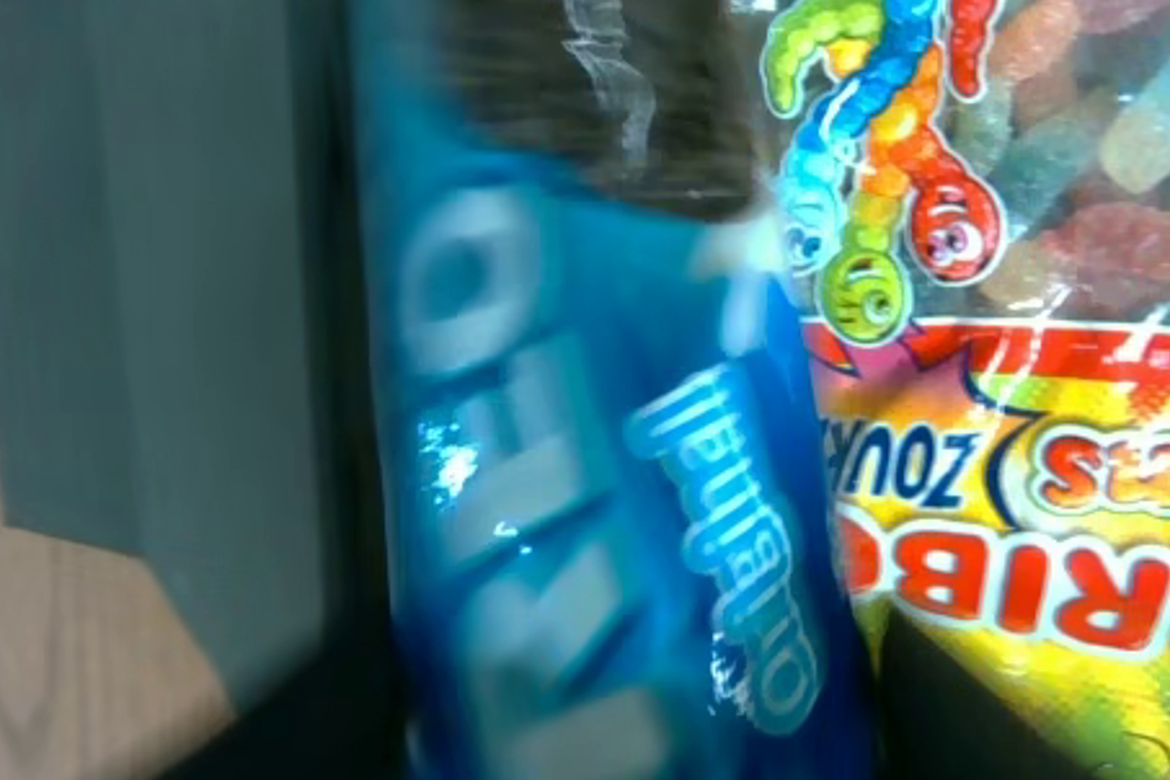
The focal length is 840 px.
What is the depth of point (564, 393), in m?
0.074
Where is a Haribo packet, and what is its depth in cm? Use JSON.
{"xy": [1101, 68], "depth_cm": 13.2}
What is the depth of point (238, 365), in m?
0.247
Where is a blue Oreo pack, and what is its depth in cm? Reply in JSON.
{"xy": [631, 644], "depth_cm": 7.2}
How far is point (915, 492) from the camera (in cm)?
15.5
